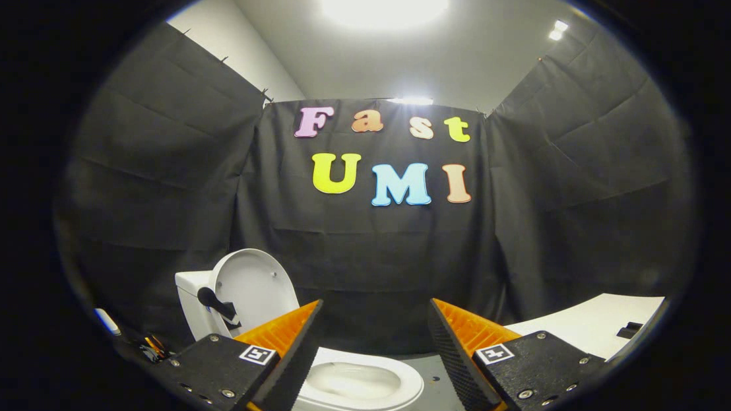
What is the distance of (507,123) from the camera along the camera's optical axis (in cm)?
117.2

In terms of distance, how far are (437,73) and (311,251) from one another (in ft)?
8.547

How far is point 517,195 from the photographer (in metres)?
1.010

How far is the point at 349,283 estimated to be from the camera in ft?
3.719

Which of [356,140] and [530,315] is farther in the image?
[356,140]

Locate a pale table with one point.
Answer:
[588, 326]

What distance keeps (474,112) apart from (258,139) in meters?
1.810

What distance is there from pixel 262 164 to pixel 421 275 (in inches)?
50.77

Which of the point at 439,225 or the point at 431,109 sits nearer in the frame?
the point at 439,225

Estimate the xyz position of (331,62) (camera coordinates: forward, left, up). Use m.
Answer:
(2.143, 0.481, 2.092)

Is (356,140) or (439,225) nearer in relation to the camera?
(439,225)

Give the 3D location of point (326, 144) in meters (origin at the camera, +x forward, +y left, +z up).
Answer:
(1.473, 0.286, 0.503)

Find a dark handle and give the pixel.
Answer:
[215,303]

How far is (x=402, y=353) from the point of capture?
3.151 feet

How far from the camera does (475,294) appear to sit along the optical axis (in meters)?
1.075

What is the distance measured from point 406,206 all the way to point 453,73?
2.120 meters

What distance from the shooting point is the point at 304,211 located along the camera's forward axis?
127.9cm

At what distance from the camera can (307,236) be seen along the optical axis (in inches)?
48.27

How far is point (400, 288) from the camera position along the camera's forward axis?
112.2 cm
